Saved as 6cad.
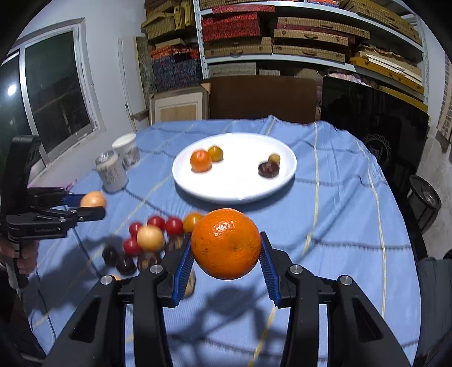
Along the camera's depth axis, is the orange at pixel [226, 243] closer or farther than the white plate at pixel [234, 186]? closer
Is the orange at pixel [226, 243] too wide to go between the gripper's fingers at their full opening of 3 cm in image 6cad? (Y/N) Y
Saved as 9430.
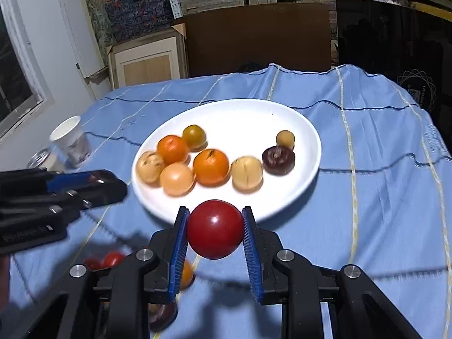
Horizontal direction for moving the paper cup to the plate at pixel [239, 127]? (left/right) right
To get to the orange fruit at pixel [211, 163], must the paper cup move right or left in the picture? right
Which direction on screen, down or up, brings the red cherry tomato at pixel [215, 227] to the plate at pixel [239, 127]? up
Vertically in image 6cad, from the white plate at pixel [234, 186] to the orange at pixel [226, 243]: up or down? down
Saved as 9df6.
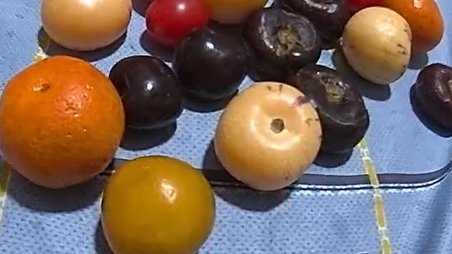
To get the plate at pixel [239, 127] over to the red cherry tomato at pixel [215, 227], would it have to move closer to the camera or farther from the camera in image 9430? closer
